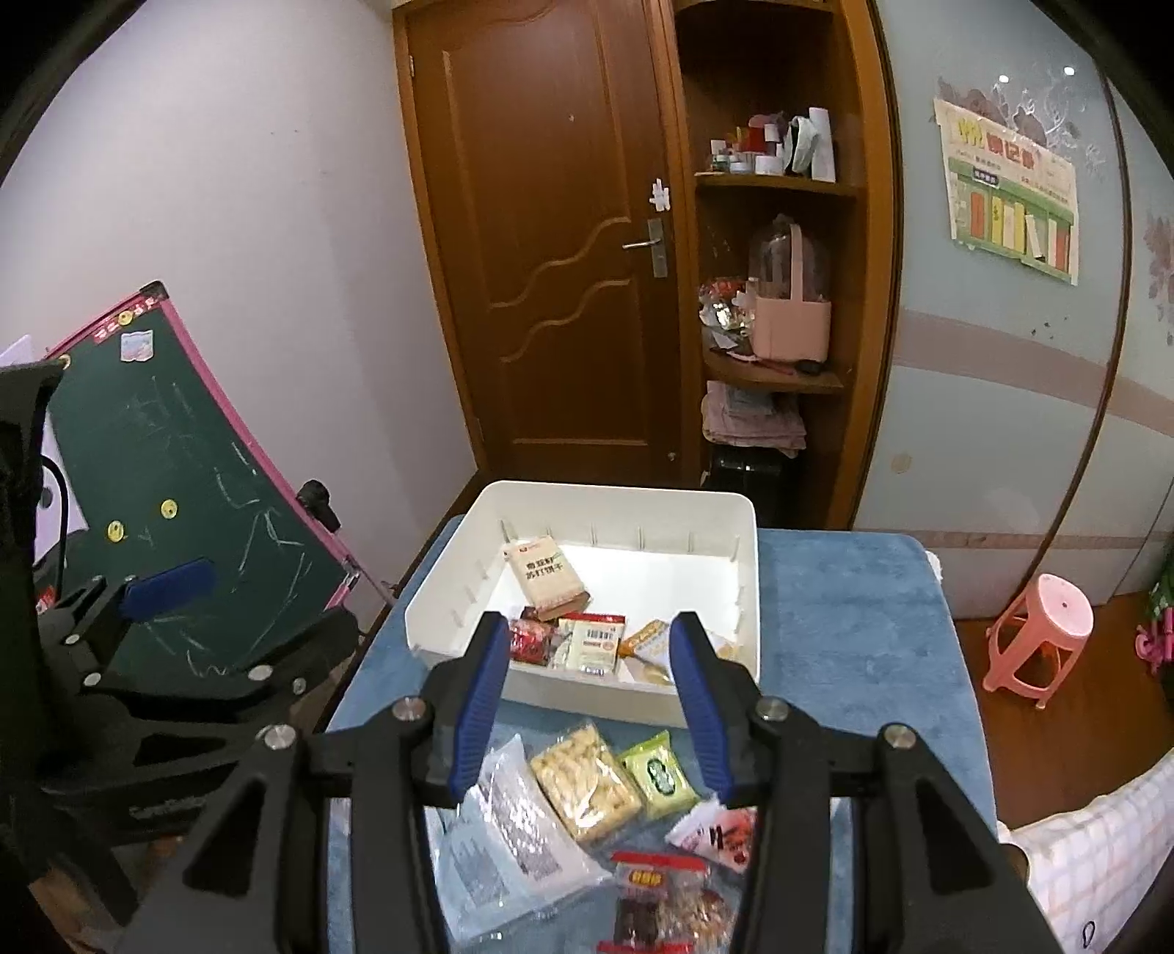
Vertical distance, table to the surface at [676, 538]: 1.8 cm
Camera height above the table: 38.2 cm
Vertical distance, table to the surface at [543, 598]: 1.6 cm
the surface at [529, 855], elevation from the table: 3.1 cm
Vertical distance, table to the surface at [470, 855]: 3.3 cm
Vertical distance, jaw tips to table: 27.4 cm
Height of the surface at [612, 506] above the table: 5.7 cm
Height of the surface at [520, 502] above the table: 5.4 cm
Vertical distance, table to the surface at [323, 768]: 31.6 cm
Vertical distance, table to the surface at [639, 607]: 0.0 cm
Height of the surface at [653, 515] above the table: 4.8 cm
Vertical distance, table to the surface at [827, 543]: 0.0 cm
